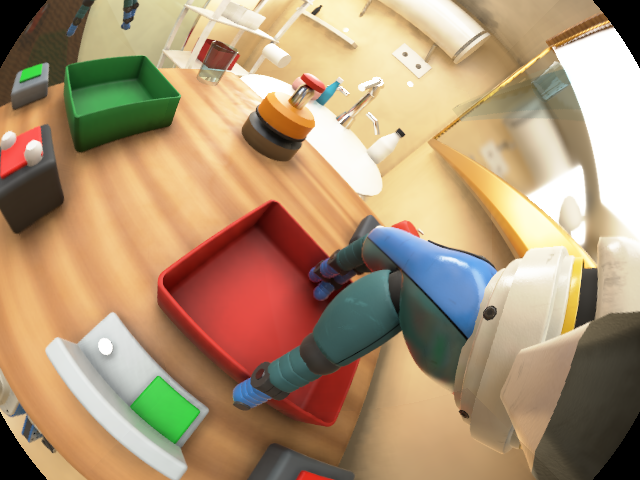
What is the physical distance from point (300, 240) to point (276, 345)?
9.8 centimetres

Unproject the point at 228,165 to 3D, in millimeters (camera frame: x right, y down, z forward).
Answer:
(-112, -91, 241)

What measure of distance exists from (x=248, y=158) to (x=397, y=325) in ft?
0.898

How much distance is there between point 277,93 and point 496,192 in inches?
12.96

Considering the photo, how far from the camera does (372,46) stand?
155.0cm

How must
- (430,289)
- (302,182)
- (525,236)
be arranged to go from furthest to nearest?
(302,182) → (525,236) → (430,289)

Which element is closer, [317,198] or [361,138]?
[317,198]

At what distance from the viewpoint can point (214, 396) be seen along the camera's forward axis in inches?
4.51

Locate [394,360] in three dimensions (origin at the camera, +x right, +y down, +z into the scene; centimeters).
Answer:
(9.3, 15.1, 23.5)

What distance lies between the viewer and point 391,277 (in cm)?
8.5

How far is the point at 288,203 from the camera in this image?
27.9 centimetres

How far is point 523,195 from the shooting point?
159 mm

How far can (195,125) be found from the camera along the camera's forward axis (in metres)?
0.234

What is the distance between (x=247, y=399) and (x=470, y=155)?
1.911 ft

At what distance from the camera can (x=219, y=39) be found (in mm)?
1449

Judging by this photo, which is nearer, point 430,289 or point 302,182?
point 430,289

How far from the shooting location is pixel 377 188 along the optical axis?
1.887 feet

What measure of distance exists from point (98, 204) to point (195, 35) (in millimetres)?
2441

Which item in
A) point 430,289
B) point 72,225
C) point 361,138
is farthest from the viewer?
point 361,138

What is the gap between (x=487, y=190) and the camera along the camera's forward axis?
230 millimetres

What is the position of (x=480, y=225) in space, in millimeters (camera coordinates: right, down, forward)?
(273, -25, 302)

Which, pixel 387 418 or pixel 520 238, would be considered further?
pixel 387 418

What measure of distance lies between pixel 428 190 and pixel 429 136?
1.609 m
